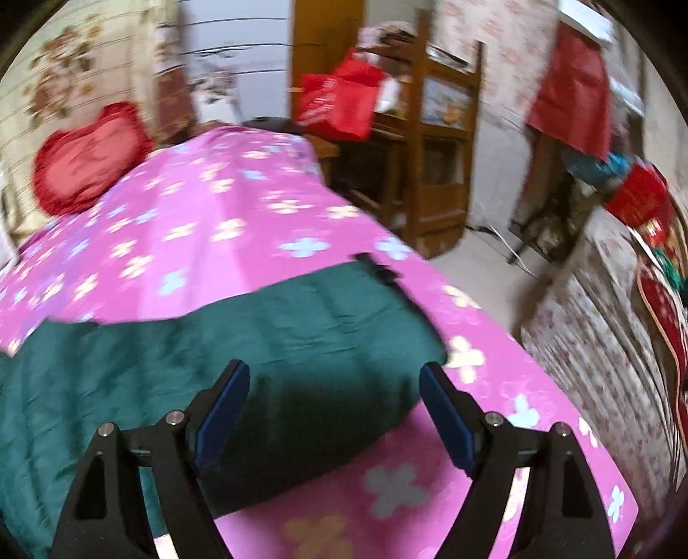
| true distance the point at (x=151, y=109) to the point at (x=474, y=375) | 0.88 metres |
| farther item, the point at (x=121, y=380) vs the point at (x=453, y=267) | the point at (x=453, y=267) |
| distance the point at (x=143, y=438) to the point at (x=453, y=267) | 1.06 metres |
| the point at (x=512, y=234) vs the point at (x=143, y=438) nearer | the point at (x=143, y=438) |
| closest to lens, the point at (x=151, y=109) or the point at (x=376, y=403) | the point at (x=376, y=403) |
| the point at (x=474, y=375) depth | 0.18 metres |
